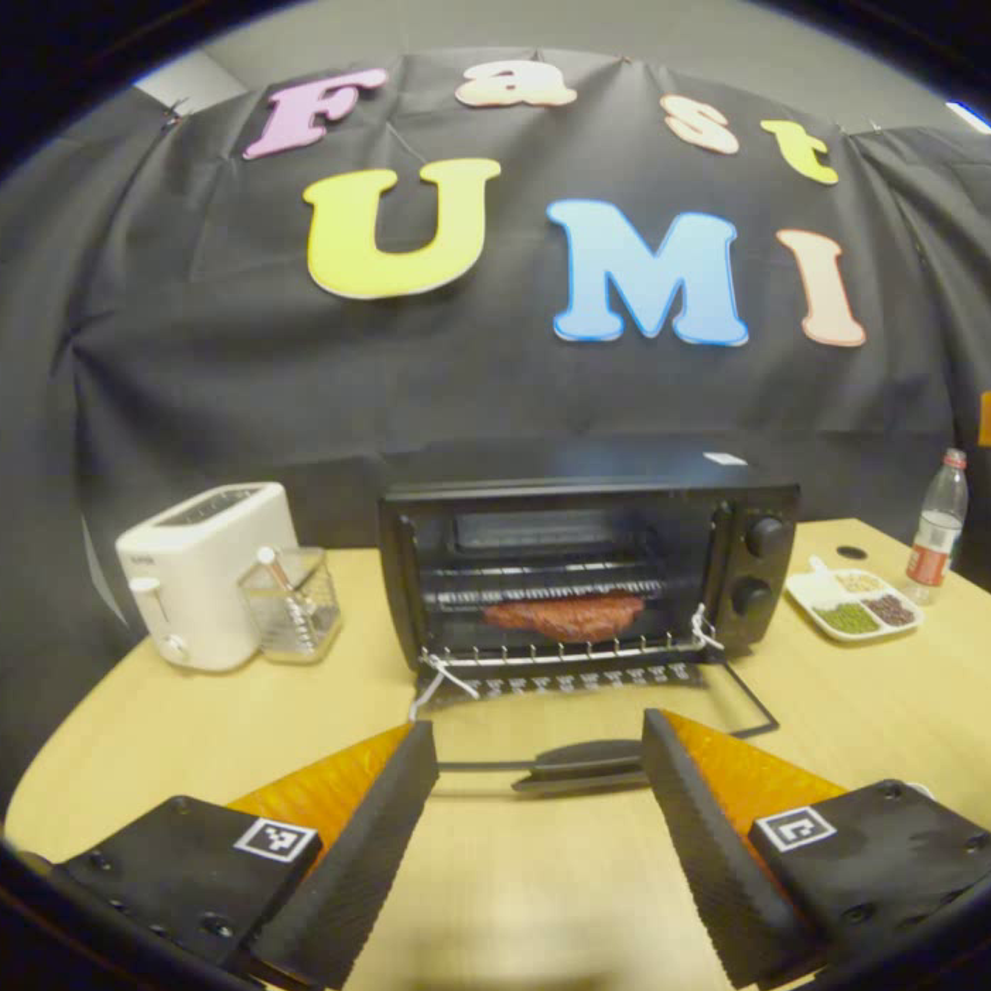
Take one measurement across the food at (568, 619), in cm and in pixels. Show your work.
Physical size ≈ 12.8 cm
Endpoints: (497, 627), (639, 612)
Size in the image = √((639 - 497)² + (627 - 612)²) = 143 px
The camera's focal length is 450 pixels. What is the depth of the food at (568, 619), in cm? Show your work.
Distance from the camera = focal length · physical size / size in the image = 450 · 12.8 / 143 = 40.3 cm
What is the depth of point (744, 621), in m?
0.39
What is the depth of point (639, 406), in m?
0.72
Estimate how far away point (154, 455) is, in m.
0.63
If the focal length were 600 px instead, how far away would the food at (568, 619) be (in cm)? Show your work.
Distance from the camera = focal length · physical size / size in the image = 600 · 12.8 / 143 = 53.7 cm
